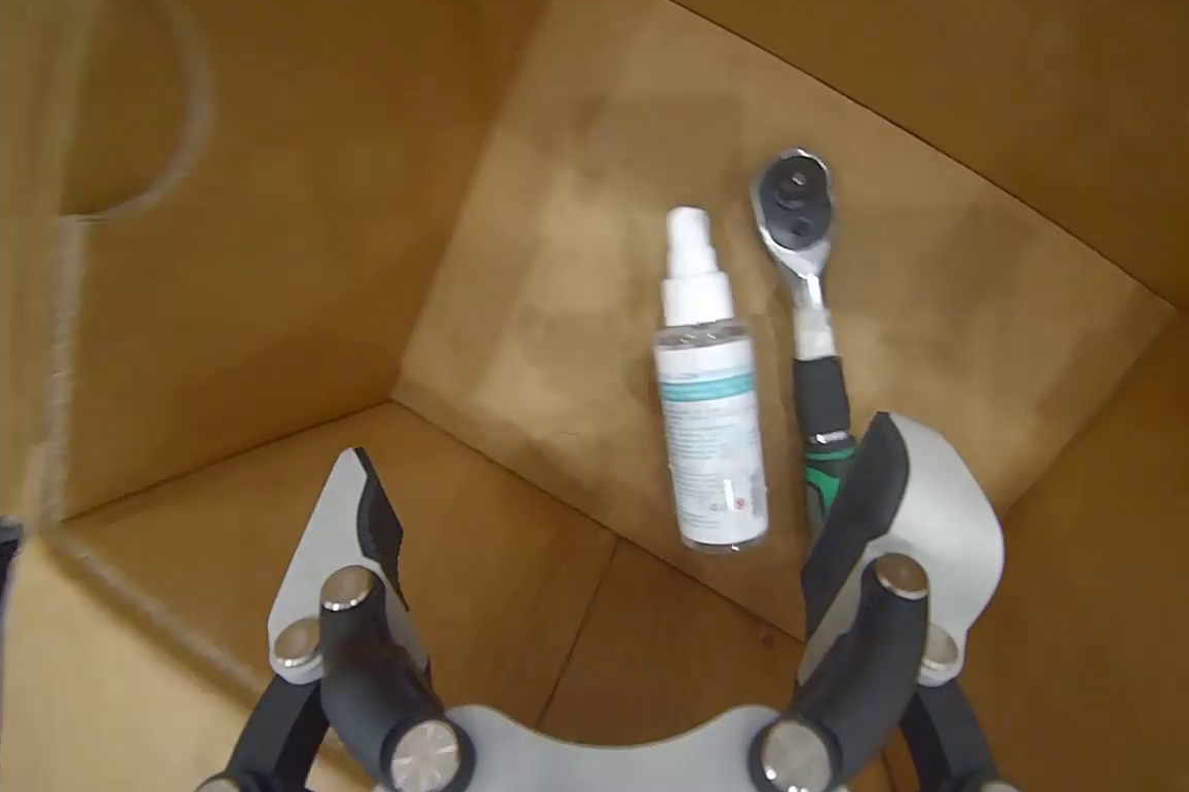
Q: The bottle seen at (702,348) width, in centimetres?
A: I'd estimate 3.9 centimetres.
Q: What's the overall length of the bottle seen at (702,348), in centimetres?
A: around 14.5 centimetres
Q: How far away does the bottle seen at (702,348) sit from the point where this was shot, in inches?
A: Its depth is about 7.6 inches.
